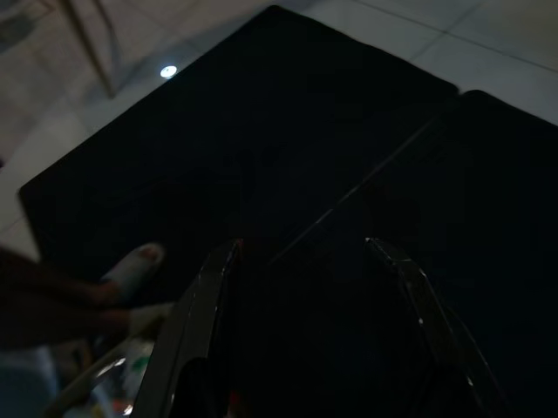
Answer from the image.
1. How far off is the spot at (497, 72) from the spot at (307, 228) in mm? Format: JSON
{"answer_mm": 675}
2. How far is the spot at (408, 87) from where the picture was taken in mm? Format: JSON
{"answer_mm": 969}
3. what depth is the spot at (448, 48) at
I need it in mm. Format: JSON
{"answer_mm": 1017}
4. Would you say the spot at (307, 228) sits under 1000 mm away from the camera? Format: JSON
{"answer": true}
5. Quick one: depth of the spot at (407, 55) in mm? Format: JSON
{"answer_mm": 1041}
